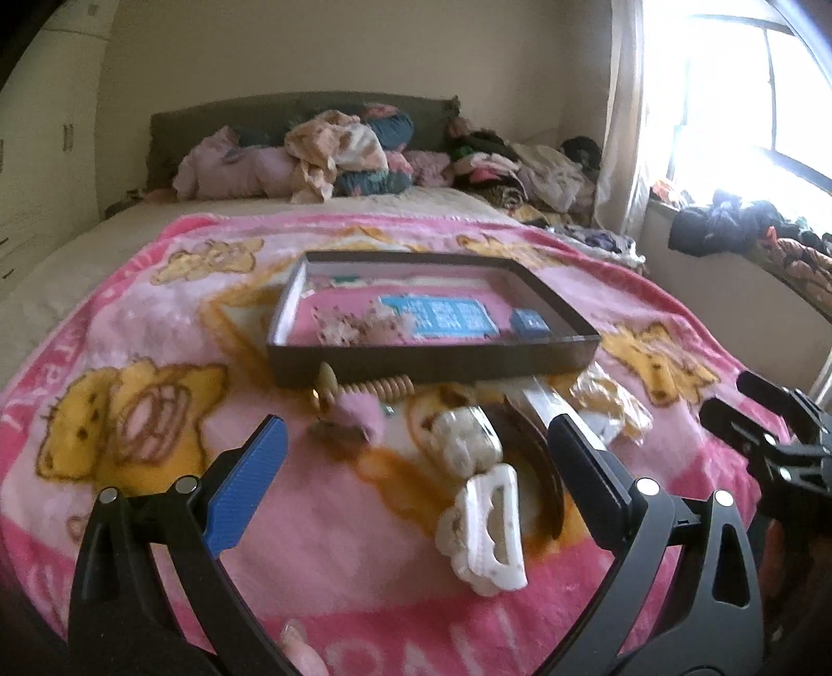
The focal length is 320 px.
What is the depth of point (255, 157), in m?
1.051
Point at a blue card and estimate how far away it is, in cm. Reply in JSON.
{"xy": [442, 315], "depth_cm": 35.4}
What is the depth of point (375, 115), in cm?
123.7
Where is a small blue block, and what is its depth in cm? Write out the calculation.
Pixel: (528, 321)
Opposite edges: (510, 322), (547, 326)
Apparent span = sqrt((547 - 510)^2 + (326 - 322)^2) = 37 px
Physical span: about 3.9 cm
Distance = focal length * physical span / apparent span = 320 * 3.9 / 37 = 33.7 cm
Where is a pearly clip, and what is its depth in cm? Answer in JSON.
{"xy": [463, 440], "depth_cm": 17.9}
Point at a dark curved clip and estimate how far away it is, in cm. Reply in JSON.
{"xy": [536, 458], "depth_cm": 18.5}
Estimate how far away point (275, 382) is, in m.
0.232
